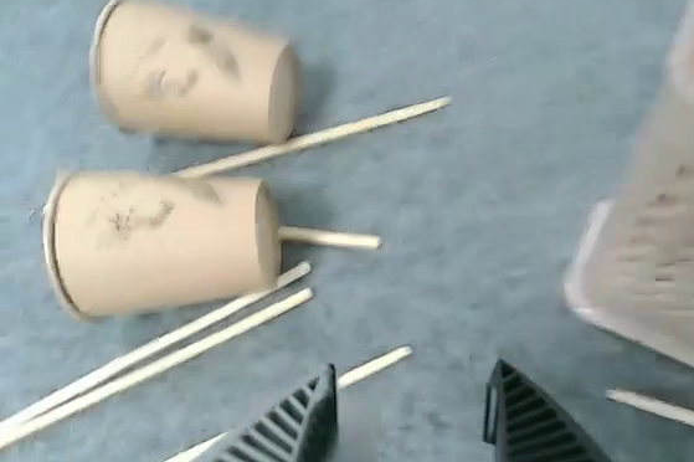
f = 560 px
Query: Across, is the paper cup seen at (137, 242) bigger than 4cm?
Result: Yes.
